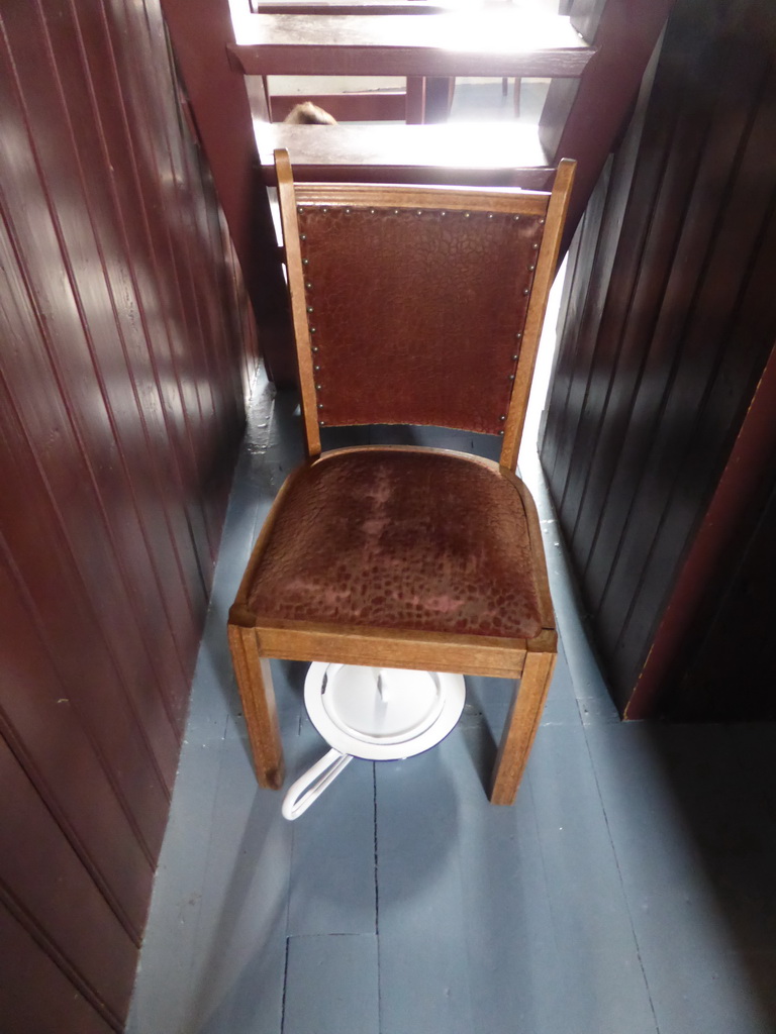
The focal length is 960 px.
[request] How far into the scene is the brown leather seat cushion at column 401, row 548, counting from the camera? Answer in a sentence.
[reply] The brown leather seat cushion at column 401, row 548 appears at a camera distance of 4.7 feet.
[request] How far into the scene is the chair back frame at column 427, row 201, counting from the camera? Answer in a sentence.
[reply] The chair back frame at column 427, row 201 appears at a camera distance of 4.8 feet.
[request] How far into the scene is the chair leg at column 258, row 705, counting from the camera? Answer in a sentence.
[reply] The chair leg at column 258, row 705 appears at a camera distance of 4.9 feet.
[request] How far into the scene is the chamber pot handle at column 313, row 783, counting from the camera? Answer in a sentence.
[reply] The chamber pot handle at column 313, row 783 appears at a camera distance of 5.4 feet.
